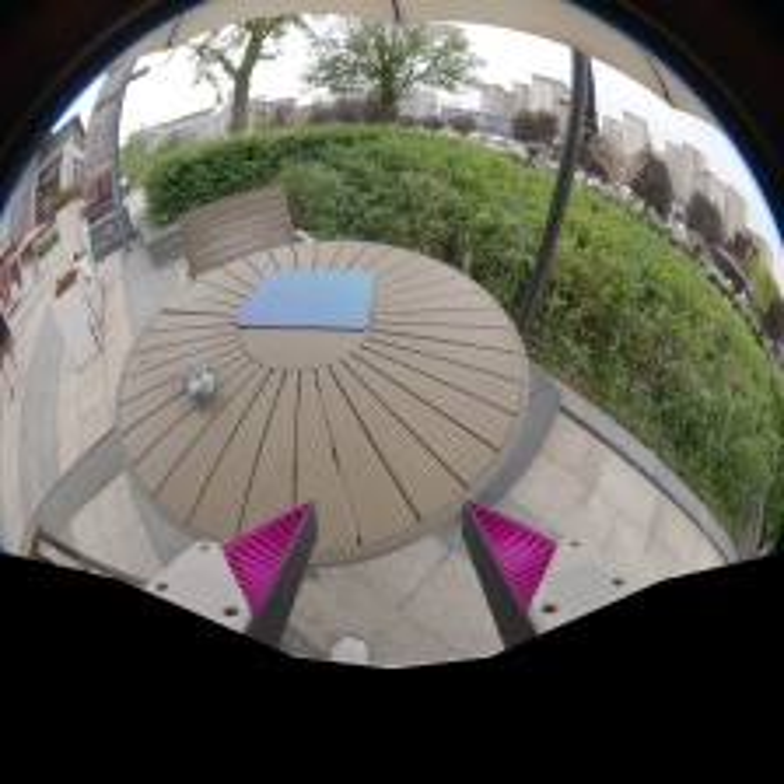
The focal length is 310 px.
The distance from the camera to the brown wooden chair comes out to 99.0 cm.
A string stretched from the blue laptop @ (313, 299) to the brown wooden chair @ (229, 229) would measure 80.5 cm.
